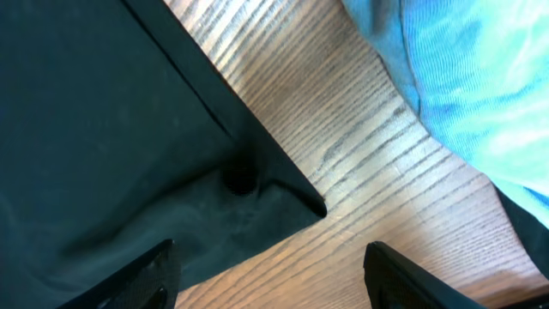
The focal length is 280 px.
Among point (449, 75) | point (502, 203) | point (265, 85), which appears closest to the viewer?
point (449, 75)

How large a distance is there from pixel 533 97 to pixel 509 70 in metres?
0.022

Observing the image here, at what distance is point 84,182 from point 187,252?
8.9 centimetres

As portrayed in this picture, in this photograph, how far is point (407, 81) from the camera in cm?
11.8

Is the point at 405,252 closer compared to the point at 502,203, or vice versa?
the point at 502,203

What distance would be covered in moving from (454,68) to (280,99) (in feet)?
0.253

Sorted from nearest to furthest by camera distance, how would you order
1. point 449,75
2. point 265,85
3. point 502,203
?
1. point 449,75
2. point 265,85
3. point 502,203

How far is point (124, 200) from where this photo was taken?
7.77 inches

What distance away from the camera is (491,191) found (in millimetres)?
162

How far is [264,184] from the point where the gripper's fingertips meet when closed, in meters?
0.081

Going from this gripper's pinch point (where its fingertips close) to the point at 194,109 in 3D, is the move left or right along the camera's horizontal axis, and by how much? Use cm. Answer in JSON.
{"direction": "left", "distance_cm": 4.2}

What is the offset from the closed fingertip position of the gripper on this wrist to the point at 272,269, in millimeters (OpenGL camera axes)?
(0, -58, -127)

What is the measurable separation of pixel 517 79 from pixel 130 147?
0.646 ft

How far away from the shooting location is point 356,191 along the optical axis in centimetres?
17.3

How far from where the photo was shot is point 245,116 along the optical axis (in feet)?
0.500

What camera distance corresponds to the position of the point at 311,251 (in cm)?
20.6

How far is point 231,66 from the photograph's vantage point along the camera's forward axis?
141 mm

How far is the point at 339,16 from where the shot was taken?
0.406 feet

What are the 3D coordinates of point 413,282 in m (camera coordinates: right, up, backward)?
(0.033, -0.030, -0.064)

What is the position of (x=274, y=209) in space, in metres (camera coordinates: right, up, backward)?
(0.002, -0.037, -0.184)

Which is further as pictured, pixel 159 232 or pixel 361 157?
pixel 159 232

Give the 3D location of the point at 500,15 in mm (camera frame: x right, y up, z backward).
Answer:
(75, 45, -90)

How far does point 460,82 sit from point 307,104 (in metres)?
0.067

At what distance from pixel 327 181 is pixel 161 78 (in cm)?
11.1

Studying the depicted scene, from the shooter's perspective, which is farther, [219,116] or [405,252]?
[405,252]

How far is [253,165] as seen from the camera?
6.60 inches

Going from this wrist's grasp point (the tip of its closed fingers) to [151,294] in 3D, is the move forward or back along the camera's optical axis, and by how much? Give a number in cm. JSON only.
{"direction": "back", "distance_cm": 2.1}
